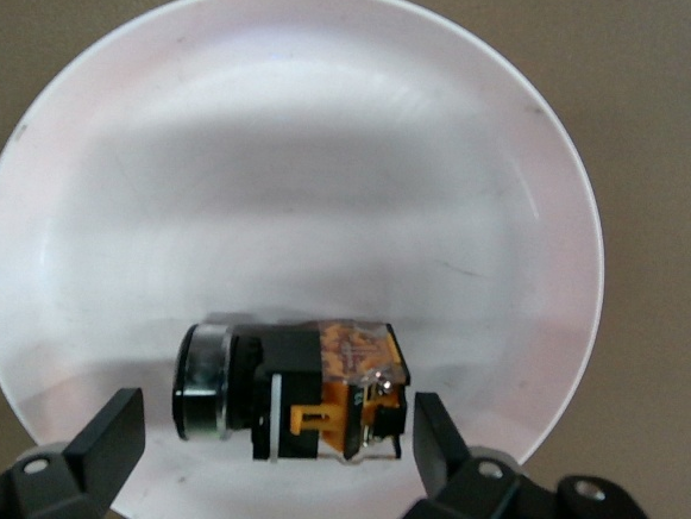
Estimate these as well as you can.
Up or down in my own frame, to aim at the white dish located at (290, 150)? Answer in JSON. -> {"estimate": "up"}
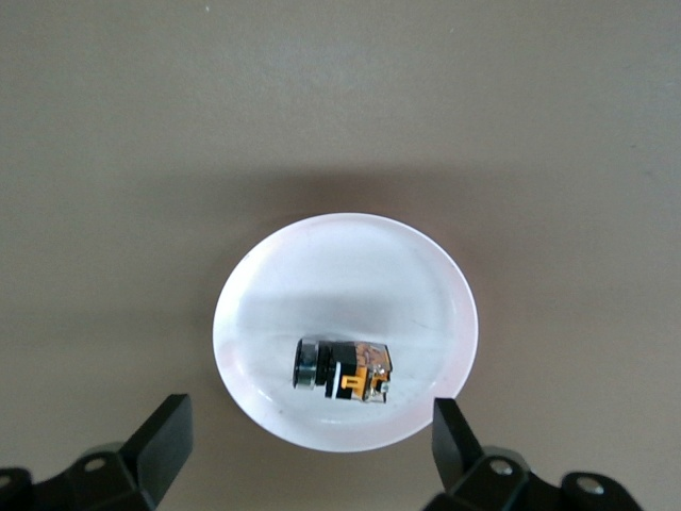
Up or down in my own frame, to aim at the white dish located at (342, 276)? Answer in JSON. -> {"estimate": "up"}
